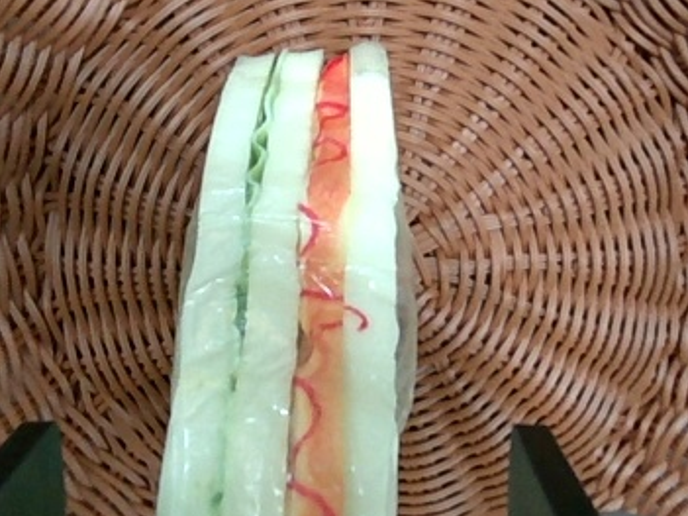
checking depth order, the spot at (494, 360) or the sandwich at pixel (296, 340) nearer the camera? The sandwich at pixel (296, 340).
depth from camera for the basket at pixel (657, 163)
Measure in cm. The camera is 24.4 cm from the basket at pixel (657, 163).
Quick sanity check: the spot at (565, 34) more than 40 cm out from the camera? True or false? False.
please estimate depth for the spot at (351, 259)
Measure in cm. Roughly 18.0 cm.
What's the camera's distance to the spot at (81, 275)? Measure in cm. Depth: 25.1 cm.
